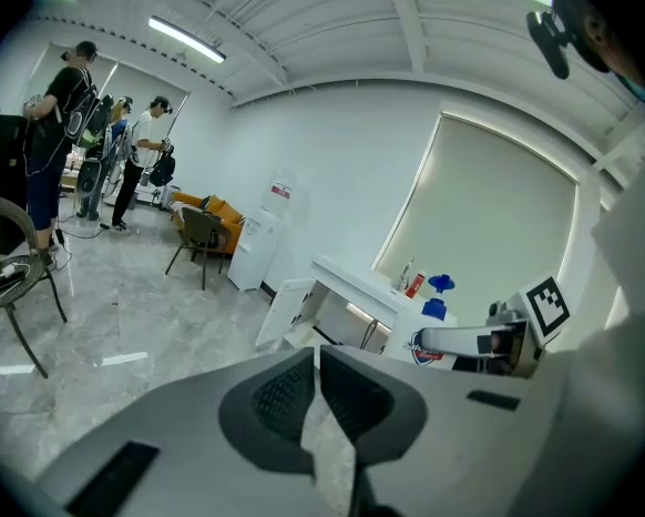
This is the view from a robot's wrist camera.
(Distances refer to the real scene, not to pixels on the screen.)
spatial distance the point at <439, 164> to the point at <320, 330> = 6 feet.
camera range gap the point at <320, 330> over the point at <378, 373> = 5 feet.
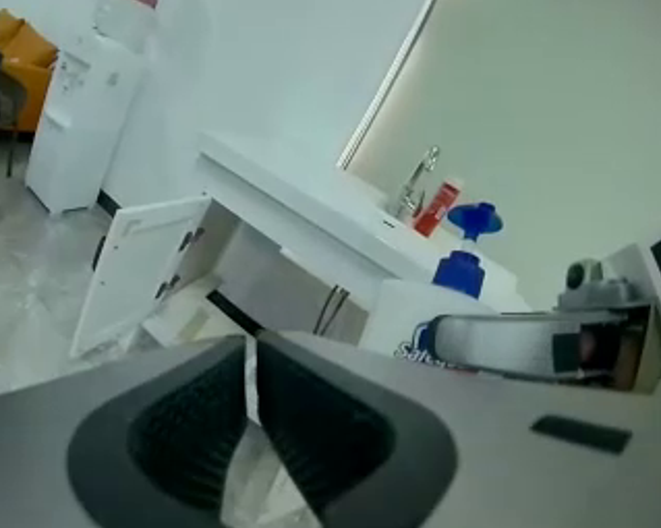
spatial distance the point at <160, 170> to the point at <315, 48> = 3 feet.
